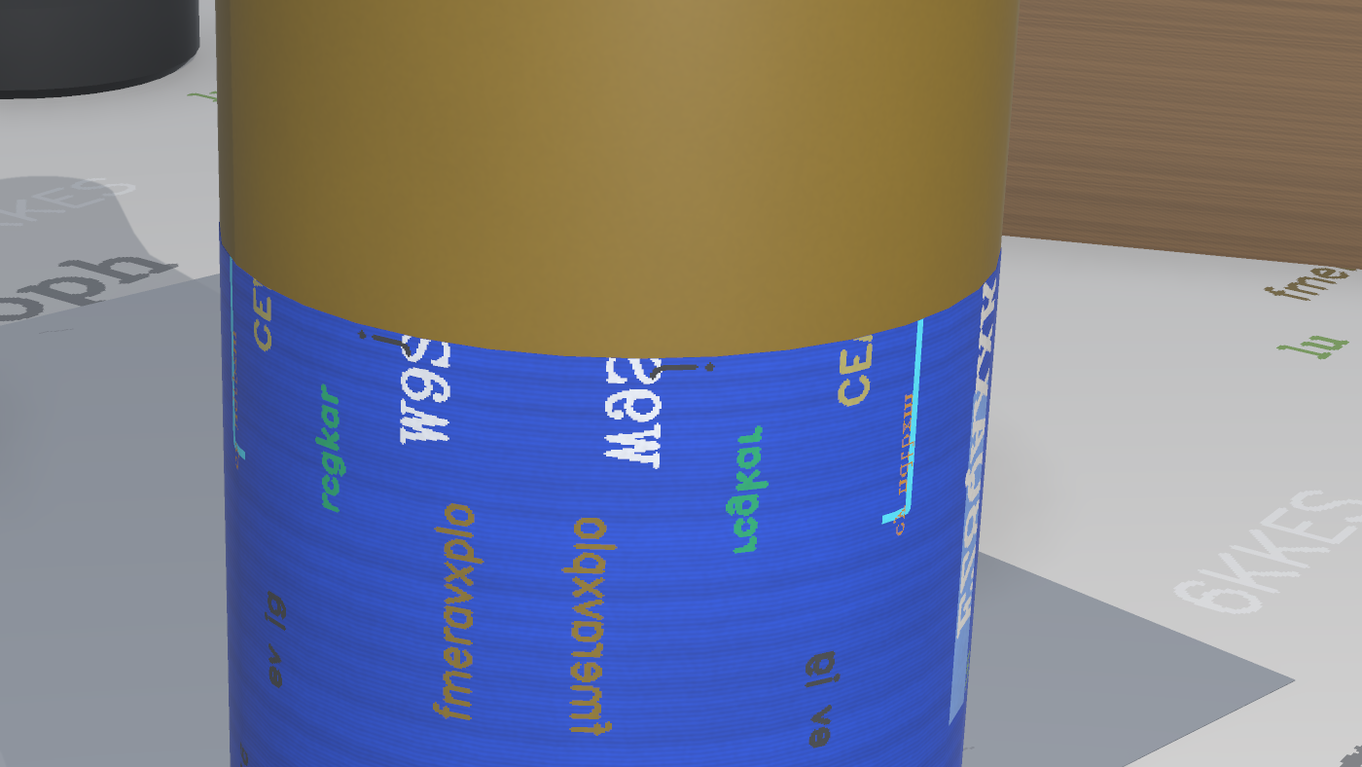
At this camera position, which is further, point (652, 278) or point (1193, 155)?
point (1193, 155)

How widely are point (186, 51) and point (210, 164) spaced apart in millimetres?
113

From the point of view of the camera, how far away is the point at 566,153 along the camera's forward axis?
283 mm

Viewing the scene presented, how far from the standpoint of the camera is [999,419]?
71.3 cm

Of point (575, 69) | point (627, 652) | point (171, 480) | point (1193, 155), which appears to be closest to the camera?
point (575, 69)

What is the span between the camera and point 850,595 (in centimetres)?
30.9

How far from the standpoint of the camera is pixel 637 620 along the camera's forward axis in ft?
0.984

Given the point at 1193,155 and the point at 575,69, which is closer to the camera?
the point at 575,69

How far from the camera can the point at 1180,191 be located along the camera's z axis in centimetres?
83.8

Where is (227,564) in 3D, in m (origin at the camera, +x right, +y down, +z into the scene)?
(-0.052, 0.021, 0.335)

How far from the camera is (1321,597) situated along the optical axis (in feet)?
2.034

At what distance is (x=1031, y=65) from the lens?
0.835m

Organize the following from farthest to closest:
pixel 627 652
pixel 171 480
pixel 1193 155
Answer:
1. pixel 1193 155
2. pixel 171 480
3. pixel 627 652

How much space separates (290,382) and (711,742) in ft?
0.191

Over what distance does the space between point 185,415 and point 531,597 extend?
0.409 meters

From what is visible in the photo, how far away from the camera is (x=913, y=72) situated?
0.292 meters

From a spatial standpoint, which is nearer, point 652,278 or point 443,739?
point 652,278

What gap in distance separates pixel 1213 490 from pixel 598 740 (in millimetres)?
393

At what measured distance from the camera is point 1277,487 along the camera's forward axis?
2.222 ft

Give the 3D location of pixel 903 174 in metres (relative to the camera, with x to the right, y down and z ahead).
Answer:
(0.023, -0.021, 0.295)

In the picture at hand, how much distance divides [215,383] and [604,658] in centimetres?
42.8

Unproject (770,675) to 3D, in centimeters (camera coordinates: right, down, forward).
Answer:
(0.9, 3.1, 30.6)

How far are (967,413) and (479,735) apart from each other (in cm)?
6.3
